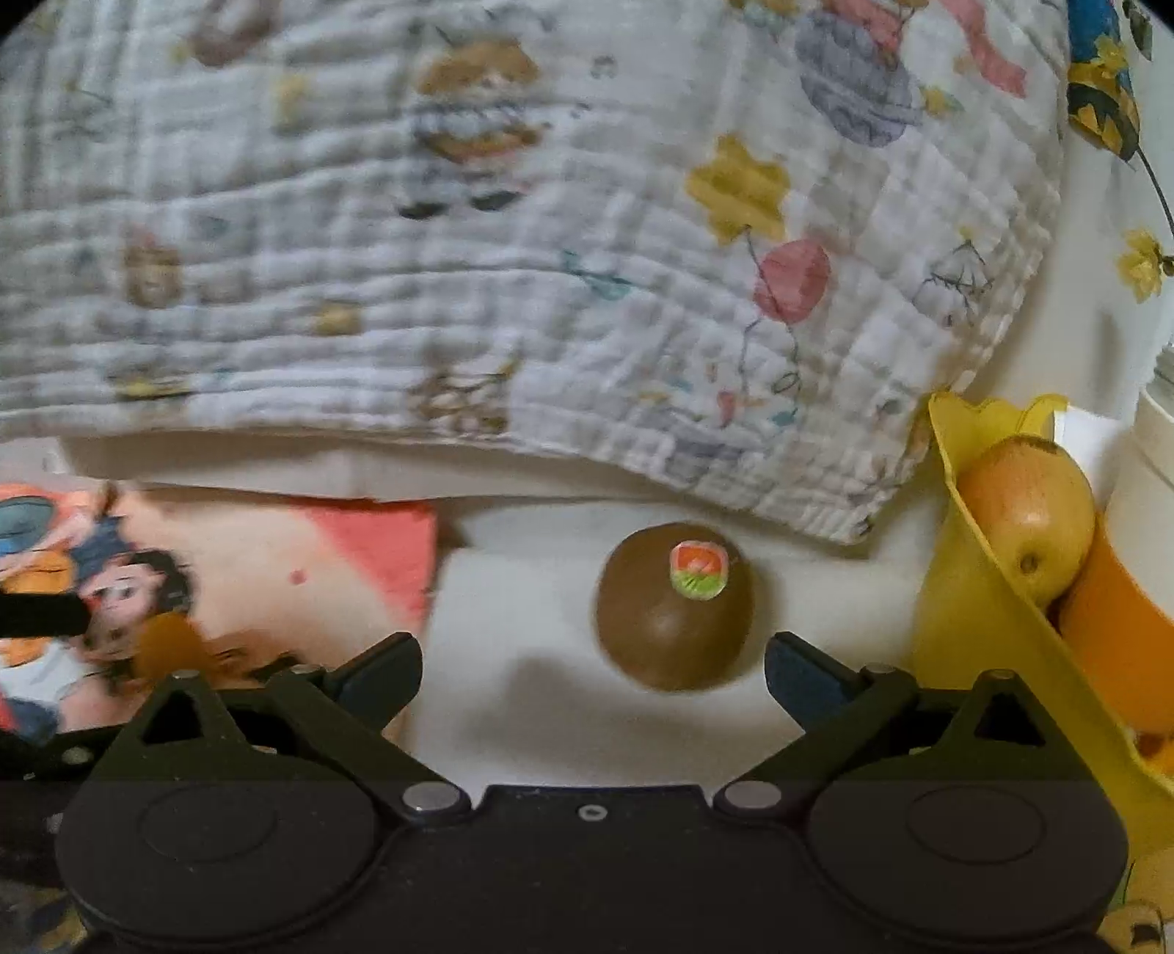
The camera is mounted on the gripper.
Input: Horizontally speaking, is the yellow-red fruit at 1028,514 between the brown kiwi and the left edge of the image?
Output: No.
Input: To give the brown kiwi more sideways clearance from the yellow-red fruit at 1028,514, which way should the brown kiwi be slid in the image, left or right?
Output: Left.
